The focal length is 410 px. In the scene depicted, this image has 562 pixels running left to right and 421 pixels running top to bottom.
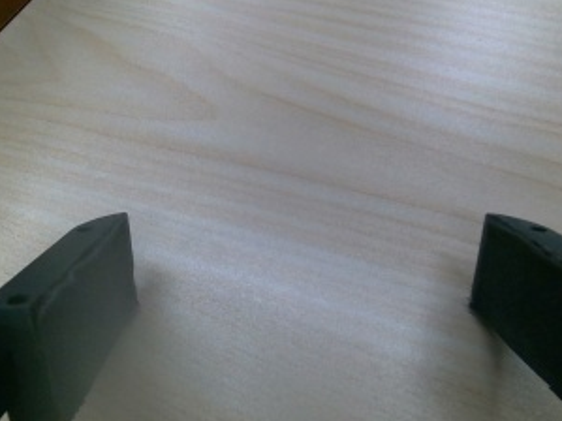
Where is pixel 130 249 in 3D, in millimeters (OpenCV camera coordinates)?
(-33, 8, 88)

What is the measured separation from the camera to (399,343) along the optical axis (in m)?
0.10

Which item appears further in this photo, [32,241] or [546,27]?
[546,27]

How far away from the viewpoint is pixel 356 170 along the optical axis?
12.1 centimetres

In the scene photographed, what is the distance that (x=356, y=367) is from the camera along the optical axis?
0.317ft

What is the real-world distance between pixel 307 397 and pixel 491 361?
0.04 meters

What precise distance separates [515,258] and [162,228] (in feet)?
0.27

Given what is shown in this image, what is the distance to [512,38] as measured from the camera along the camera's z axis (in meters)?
0.15

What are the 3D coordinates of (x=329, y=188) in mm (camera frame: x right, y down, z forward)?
(14, -6, 118)

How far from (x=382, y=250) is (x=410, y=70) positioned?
0.221ft

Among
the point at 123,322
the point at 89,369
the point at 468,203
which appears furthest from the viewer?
the point at 468,203

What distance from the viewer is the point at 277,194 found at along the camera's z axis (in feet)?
0.38

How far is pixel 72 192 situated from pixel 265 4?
0.323ft

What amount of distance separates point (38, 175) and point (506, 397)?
136mm

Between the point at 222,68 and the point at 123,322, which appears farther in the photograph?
the point at 222,68

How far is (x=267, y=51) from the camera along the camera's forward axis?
14.2 centimetres

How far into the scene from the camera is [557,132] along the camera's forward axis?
0.13 metres

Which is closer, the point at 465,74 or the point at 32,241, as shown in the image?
the point at 32,241

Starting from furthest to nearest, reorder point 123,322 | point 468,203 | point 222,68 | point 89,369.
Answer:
1. point 222,68
2. point 468,203
3. point 123,322
4. point 89,369

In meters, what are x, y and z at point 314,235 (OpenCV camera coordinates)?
(0.009, 0.007, 0.111)

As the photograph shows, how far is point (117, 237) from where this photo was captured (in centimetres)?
8.1

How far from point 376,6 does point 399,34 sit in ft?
0.05

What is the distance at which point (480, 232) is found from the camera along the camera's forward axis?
113mm
